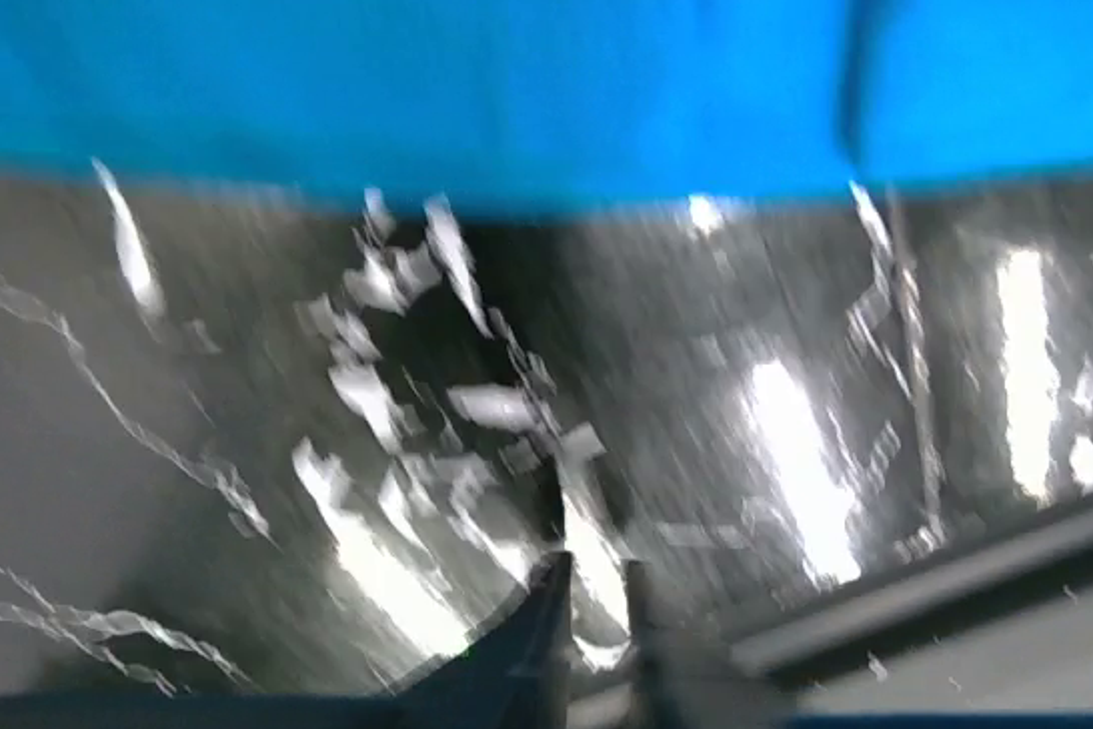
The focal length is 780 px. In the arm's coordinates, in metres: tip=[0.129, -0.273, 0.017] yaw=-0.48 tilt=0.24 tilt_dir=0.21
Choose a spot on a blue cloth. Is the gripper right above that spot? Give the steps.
Blue cloth: pixel (513, 99)
Going straight down, the gripper lands at: (590, 547)
Gap right in the image ≈ -0.010 m
Gap up in the image ≈ 0.085 m
Image right, in the arm's axes = (cos(yaw), sin(yaw)) = (cos(-0.48), sin(-0.48)) = (0.887, -0.462)
Image up, in the arm's axes = (-sin(yaw), cos(yaw)) = (0.462, 0.887)
Move = gap right · image right + gap up · image up = -0.010 · (0.887, -0.462) + 0.085 · (0.462, 0.887) = (0.030, 0.080) m
Goal = tip + move = (0.129, -0.273) + (0.030, 0.080) = (0.159, -0.193) m
Distance to move = √(0.030² + 0.080²) = 0.085 m
Lined up (within 0.02 m)? 0.085 ≥ 0.02, so no
